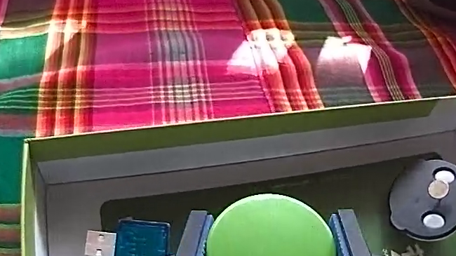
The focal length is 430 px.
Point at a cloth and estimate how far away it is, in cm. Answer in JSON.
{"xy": [217, 9], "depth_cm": 29.2}
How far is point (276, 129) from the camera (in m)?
0.196
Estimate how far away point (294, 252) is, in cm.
10.1
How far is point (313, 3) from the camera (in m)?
0.324
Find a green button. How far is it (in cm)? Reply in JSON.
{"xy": [271, 250], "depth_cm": 10.1}
